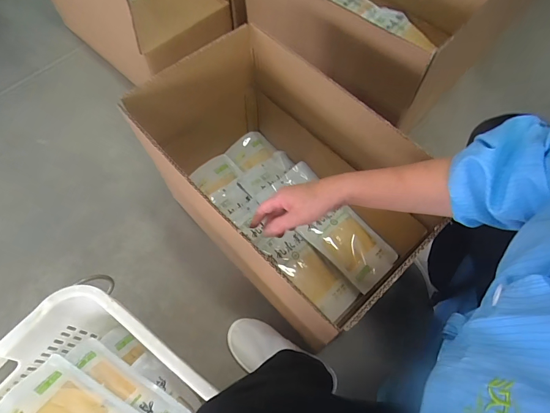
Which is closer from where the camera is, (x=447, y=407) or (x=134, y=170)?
(x=447, y=407)

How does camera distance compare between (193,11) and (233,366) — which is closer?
(233,366)

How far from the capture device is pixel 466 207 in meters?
0.41

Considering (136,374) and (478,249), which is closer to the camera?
(136,374)

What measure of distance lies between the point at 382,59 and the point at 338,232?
1.362ft

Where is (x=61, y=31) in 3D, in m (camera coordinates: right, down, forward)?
(-0.718, -0.586, 1.198)

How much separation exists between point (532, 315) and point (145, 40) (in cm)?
126.6

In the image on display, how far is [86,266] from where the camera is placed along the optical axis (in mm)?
820

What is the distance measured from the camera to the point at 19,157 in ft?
3.35

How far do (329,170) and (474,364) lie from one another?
2.164ft

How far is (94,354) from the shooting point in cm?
63.7

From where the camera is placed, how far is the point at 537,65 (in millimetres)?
1161

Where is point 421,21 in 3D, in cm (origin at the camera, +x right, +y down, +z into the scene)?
(43.3, -54.3, 102.2)

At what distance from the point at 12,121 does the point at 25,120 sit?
35mm

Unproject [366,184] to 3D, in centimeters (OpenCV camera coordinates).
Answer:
(12.2, -2.9, 45.7)

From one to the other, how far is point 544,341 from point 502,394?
1.74 inches

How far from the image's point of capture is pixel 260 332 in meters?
0.69

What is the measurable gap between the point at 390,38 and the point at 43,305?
82.9 cm

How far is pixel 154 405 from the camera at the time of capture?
1.922 feet

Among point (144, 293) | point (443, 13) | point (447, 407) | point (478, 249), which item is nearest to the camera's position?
point (447, 407)

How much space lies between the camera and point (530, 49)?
1.10 meters

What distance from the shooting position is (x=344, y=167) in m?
0.76

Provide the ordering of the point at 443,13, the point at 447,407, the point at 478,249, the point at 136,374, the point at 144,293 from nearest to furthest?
the point at 447,407 → the point at 136,374 → the point at 478,249 → the point at 144,293 → the point at 443,13
